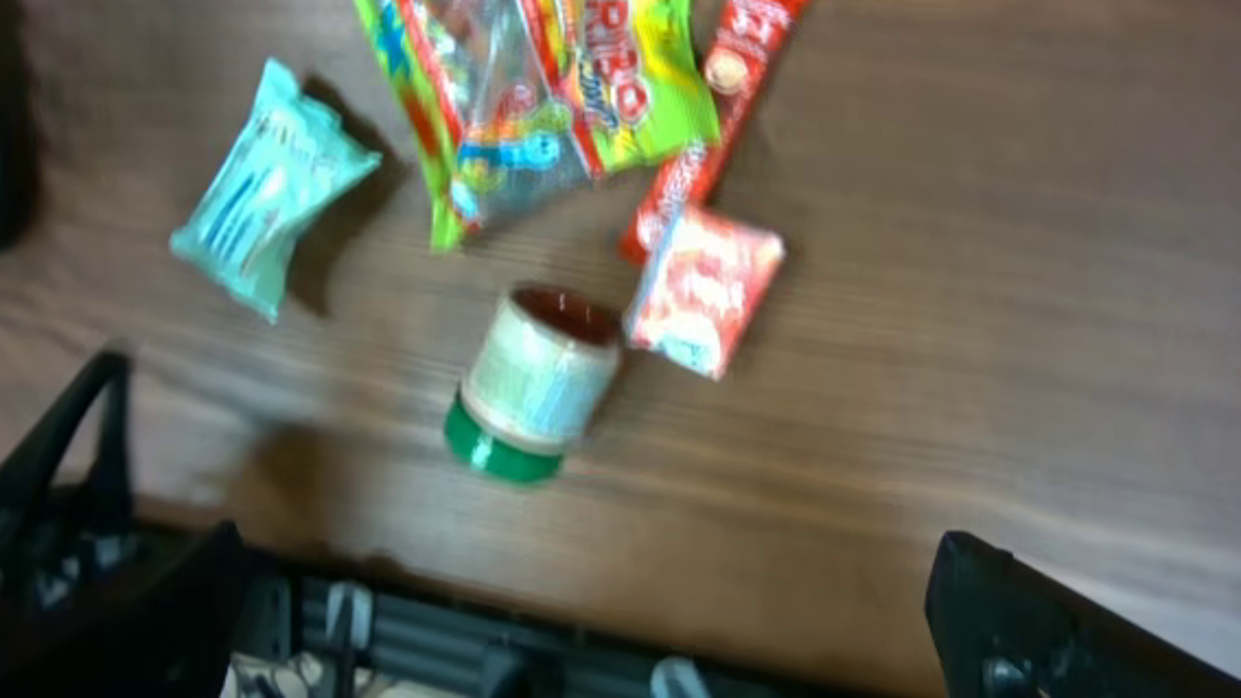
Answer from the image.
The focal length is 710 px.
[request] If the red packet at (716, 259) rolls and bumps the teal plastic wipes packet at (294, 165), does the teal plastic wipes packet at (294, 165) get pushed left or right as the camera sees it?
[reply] Left.
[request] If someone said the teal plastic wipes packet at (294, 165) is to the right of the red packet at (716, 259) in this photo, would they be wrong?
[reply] Yes.
